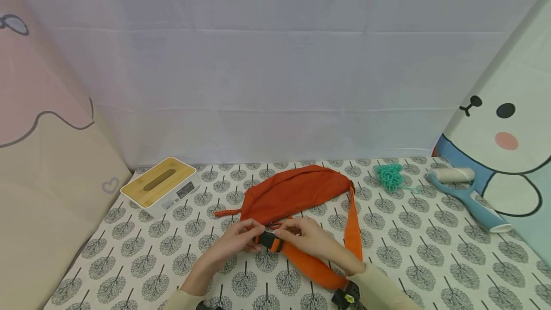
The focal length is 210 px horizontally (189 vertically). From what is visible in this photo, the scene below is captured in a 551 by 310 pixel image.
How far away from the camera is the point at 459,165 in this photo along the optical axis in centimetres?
61.6

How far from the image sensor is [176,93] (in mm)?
477

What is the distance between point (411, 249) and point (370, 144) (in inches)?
12.30

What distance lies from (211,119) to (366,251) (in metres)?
0.51

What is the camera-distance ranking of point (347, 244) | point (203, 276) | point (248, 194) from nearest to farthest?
point (203, 276) → point (347, 244) → point (248, 194)

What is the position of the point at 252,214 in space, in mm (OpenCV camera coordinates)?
(-59, 158, 493)

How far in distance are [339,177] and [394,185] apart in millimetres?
150

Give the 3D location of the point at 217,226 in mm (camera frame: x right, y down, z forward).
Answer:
(-146, 194, 505)

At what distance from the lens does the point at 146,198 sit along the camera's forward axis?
49.8 cm

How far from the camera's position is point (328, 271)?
0.40 m

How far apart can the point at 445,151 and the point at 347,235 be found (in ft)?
1.54

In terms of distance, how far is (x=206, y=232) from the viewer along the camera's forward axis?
1.620ft

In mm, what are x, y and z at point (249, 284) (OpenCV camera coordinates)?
(-55, 287, 410)

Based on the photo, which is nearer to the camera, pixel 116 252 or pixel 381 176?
pixel 116 252

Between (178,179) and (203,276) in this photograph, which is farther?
(178,179)

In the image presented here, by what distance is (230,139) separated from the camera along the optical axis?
23.39 inches

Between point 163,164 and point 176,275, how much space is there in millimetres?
317

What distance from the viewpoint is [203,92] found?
480 mm

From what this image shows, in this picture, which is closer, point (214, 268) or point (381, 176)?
point (214, 268)

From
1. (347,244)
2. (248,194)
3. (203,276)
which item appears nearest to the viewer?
(203,276)

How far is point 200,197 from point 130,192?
0.17 meters

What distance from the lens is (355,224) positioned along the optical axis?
480mm

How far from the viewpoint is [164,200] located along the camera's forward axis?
1.687ft
